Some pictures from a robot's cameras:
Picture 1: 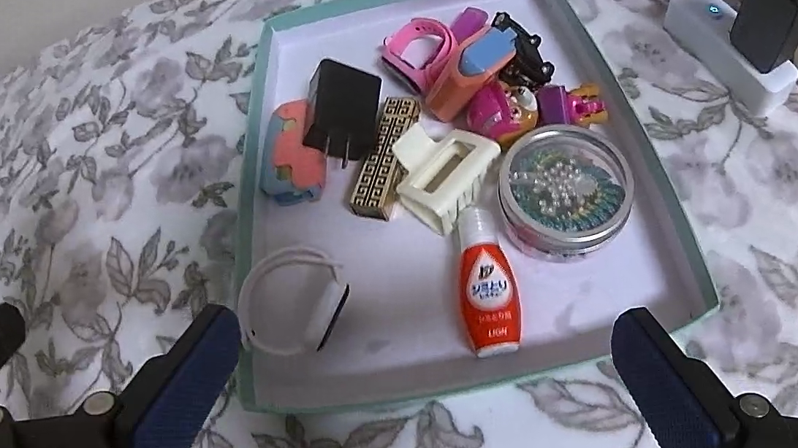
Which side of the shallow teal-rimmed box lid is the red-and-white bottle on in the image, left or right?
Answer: left
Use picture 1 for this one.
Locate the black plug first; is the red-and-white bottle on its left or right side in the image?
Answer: right
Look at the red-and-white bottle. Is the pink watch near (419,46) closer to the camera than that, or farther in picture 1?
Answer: farther
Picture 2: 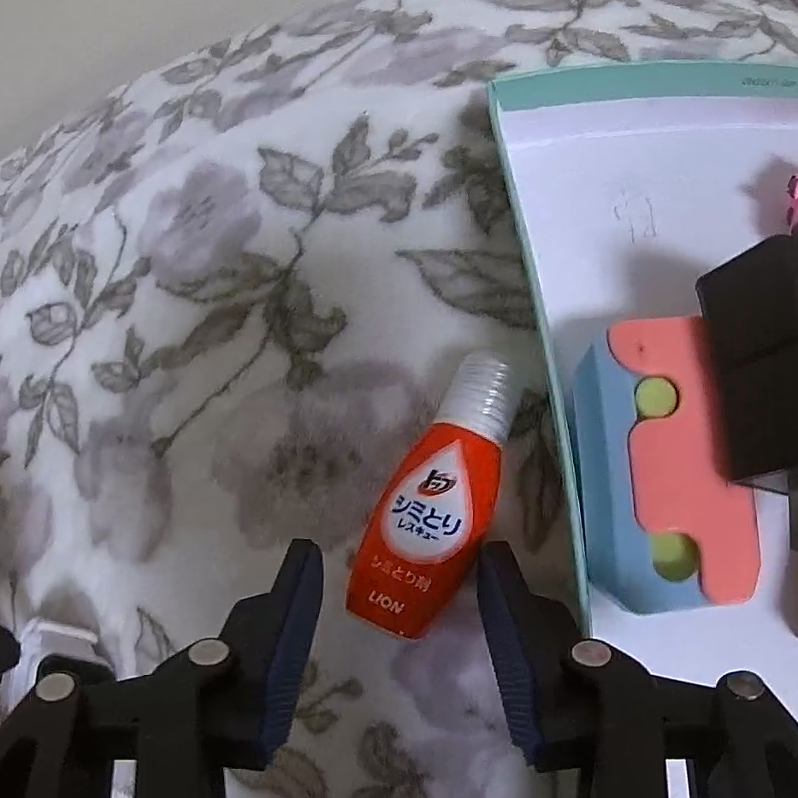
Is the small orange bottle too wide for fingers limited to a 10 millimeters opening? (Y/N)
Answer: Y
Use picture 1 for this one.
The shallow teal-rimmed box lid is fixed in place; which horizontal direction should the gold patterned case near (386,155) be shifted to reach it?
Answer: right
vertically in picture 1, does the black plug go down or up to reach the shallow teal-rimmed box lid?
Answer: down
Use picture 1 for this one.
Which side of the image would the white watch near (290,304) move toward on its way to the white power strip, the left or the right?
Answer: right
